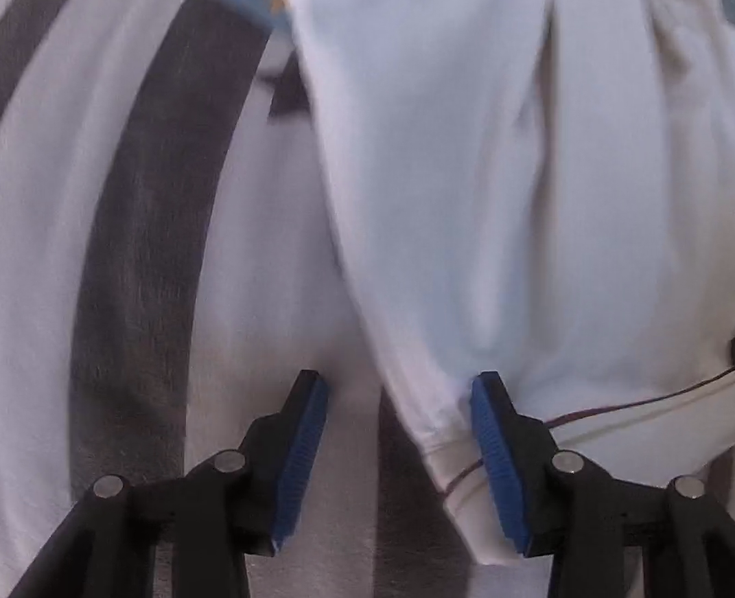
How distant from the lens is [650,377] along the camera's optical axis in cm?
13.5

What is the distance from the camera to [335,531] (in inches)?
4.94

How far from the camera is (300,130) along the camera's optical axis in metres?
0.140

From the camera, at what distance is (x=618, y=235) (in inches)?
5.11

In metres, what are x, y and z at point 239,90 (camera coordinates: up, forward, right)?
(0.075, 0.136, -0.048)

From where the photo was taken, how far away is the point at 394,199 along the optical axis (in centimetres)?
11.5

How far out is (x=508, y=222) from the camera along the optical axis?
125 mm

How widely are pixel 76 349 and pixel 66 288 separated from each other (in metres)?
0.020

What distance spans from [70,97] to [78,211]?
0.049m

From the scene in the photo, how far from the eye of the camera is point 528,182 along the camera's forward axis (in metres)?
0.127

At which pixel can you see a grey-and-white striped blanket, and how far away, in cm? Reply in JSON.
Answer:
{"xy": [67, 231], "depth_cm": 11.4}

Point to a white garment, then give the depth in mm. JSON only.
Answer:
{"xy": [515, 129], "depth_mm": 127}

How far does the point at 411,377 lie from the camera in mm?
114

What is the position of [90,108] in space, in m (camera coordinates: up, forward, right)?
(0.067, 0.120, -0.104)

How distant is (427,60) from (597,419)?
13.4 centimetres

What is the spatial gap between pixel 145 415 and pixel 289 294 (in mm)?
61
